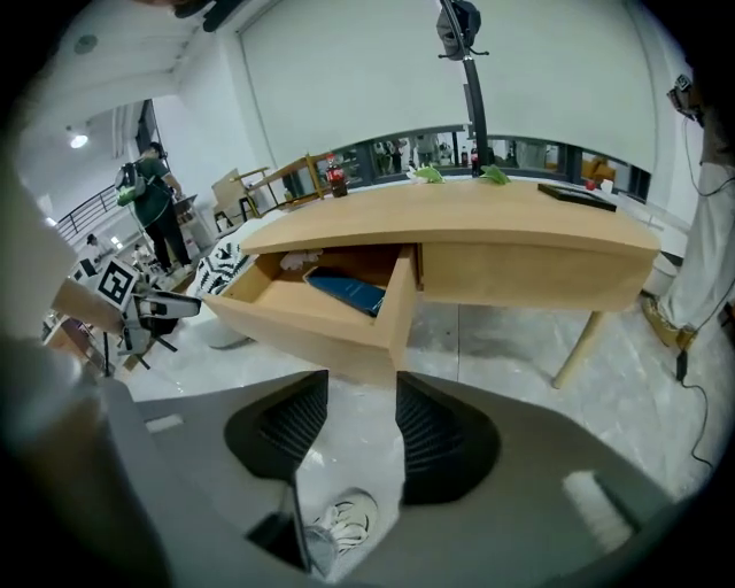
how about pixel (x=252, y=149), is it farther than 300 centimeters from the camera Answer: no
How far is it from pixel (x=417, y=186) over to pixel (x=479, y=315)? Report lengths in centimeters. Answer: approx. 47.6 centimeters
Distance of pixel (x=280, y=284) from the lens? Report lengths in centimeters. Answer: approx. 36.5 centimeters
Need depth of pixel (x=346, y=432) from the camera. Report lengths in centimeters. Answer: approx. 37.7 centimeters
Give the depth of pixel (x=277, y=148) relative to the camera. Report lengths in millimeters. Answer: approx. 1304 millimeters
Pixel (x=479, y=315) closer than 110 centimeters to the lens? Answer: yes
